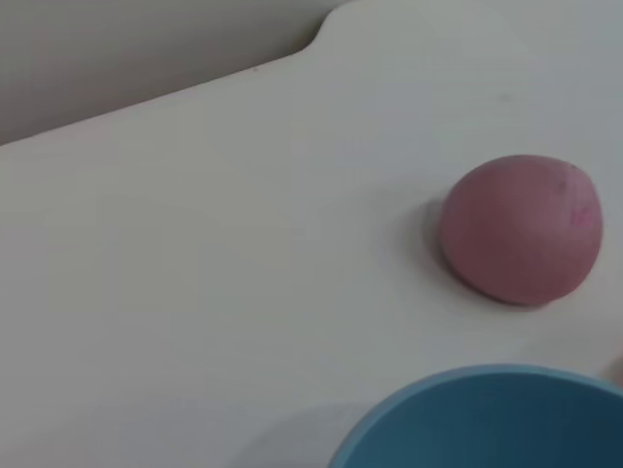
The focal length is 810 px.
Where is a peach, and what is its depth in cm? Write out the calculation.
Position in the image: (520, 228)
Endpoints: (505, 303), (534, 156)
Span in pixels = sqrt((534 - 505)^2 + (303 - 156)^2) = 150 px
True span ≈ 6.2 cm
Depth = focal length * true span / span in pixels = 810 * 6.2 / 150 = 33.5 cm
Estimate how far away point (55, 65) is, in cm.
36.2
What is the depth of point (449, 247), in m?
0.346
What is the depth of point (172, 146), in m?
0.369
